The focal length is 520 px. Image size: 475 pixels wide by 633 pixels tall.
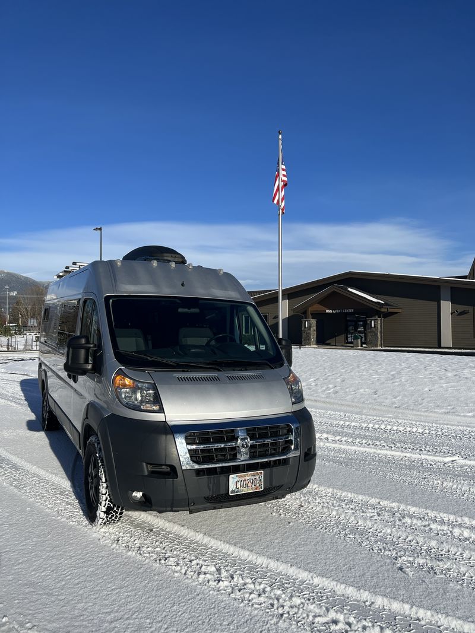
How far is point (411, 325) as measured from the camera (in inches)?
1236

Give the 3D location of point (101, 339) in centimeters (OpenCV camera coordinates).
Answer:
(-124, 20, 472)

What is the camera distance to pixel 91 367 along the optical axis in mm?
4645

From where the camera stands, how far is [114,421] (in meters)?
4.10

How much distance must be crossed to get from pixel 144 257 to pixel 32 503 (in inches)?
129

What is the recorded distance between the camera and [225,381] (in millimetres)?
4281

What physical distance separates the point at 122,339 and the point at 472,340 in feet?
91.9

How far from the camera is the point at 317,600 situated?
3250 mm

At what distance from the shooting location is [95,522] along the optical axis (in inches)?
175

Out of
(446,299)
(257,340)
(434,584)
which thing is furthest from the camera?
(446,299)

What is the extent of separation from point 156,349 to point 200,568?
1.87 meters

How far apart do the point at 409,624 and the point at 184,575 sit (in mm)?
1483

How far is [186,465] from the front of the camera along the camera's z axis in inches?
152

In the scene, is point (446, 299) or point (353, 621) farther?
point (446, 299)

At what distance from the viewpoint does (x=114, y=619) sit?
305 cm

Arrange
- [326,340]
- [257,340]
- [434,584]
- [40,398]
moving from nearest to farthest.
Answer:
[434,584], [257,340], [40,398], [326,340]

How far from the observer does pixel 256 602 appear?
3.23 metres

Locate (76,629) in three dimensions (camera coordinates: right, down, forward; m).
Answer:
(-0.91, 1.77, 2.95)

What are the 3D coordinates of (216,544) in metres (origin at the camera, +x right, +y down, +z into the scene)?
(-0.17, 1.80, 4.10)

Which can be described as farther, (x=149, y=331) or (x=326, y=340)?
(x=326, y=340)

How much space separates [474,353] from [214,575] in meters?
22.8

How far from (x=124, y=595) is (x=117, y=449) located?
104cm

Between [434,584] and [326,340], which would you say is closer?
[434,584]
